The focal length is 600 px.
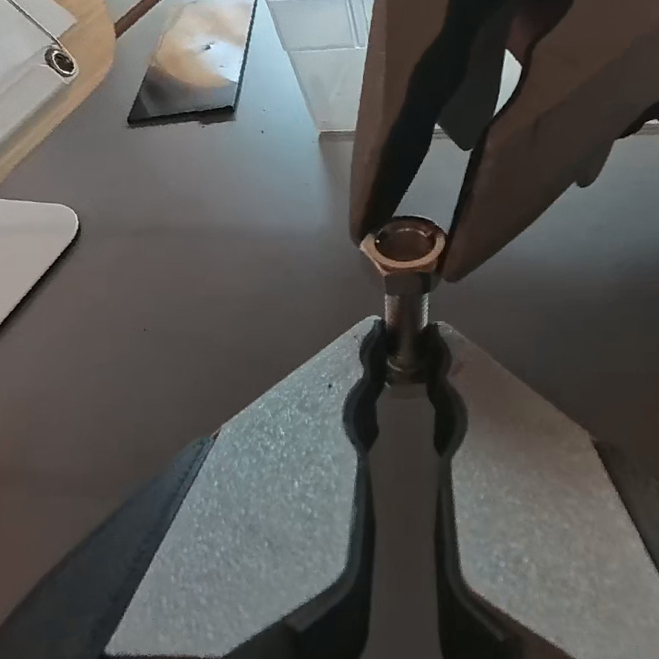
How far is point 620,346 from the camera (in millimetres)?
224

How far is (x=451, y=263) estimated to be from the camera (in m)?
0.117

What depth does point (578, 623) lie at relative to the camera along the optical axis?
0.202ft

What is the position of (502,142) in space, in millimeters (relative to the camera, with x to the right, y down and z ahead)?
(33, -34, 110)

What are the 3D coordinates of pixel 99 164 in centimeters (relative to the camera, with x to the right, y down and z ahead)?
(-13.8, -10.0, 40.5)

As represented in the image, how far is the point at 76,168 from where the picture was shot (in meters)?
0.407

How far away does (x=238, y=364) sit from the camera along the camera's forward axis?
0.266 metres

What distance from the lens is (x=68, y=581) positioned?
0.075 meters

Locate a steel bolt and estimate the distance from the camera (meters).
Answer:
(401, 312), 0.128 meters

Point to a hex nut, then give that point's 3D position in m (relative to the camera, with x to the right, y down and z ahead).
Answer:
(404, 247), at (0.017, -0.017, 0.125)

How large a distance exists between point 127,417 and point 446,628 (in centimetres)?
21.1

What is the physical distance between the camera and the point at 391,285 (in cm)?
12.3

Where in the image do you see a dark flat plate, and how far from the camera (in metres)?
(196, 70), 0.462 metres

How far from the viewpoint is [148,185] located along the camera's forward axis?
1.233ft
